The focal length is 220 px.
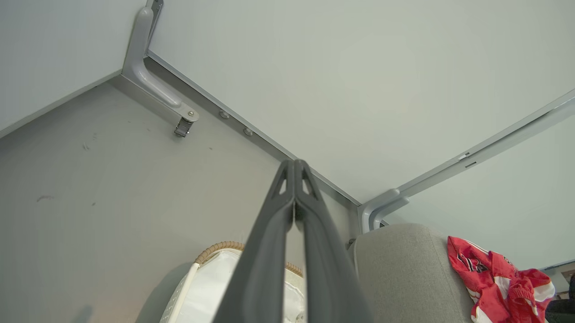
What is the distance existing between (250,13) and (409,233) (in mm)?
718

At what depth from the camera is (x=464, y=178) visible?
778mm

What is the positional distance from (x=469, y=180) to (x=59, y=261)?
114.8 centimetres

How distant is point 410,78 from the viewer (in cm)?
59.2

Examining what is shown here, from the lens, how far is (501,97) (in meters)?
0.583

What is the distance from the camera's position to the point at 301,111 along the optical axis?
2.309 ft

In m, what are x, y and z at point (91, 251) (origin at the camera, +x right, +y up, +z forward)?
(-0.365, -0.150, 0.387)

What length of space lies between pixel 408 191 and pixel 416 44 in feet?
1.782

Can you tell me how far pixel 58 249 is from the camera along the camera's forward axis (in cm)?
35.7

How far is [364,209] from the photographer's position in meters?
0.926

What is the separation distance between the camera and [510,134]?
2.130 feet

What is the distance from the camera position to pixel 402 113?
26.03 inches

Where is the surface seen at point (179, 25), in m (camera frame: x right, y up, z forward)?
(-0.298, 0.400, 0.579)

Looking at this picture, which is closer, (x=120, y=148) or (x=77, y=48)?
(x=77, y=48)

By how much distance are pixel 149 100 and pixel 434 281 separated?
2.931 feet

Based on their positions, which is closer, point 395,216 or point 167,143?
point 167,143

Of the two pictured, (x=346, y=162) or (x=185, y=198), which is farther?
(x=346, y=162)
